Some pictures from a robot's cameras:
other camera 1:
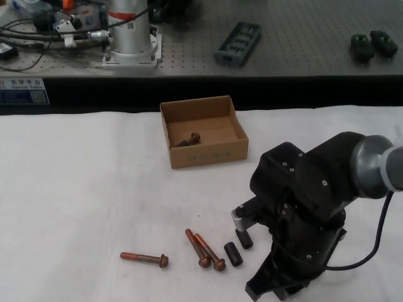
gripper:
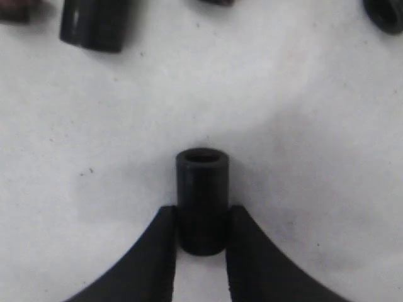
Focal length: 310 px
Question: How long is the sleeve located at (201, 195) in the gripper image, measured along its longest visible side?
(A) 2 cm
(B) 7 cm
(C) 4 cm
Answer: C

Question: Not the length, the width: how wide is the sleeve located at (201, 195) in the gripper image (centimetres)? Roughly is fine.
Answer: 2 cm

